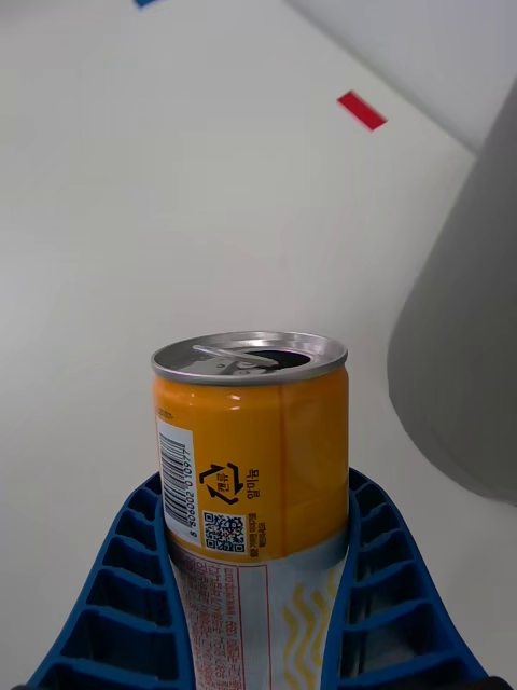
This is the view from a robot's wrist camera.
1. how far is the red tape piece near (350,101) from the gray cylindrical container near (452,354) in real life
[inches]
9.5 in
